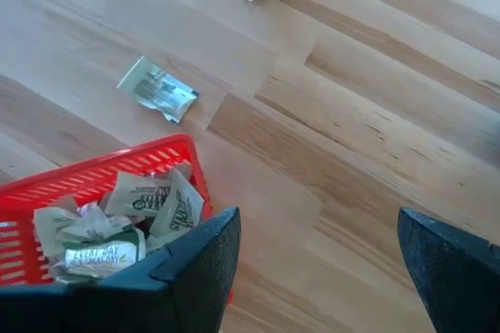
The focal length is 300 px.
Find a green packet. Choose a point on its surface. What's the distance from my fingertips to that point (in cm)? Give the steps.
Where the fingertips would meet: pixel (324, 218), depth ≈ 10.9 cm
Green packet: pixel (93, 259), depth ≈ 19.8 cm
Forward = object depth - fingertip depth = 19.8 - 10.9 = 8.9 cm
Right of the fingertips ≈ -14.5 cm
Down from the fingertips ≈ 4.3 cm
Straight-line distance = sqrt(forward^2 + right^2 + down^2) = sqrt(8.9^2 + (-14.5)^2 + 4.3^2) = 17.5 cm
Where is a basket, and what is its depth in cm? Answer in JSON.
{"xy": [84, 179], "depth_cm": 21.2}
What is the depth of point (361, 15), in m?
0.27
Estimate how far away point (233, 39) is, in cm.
26.8
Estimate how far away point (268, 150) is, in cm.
25.5
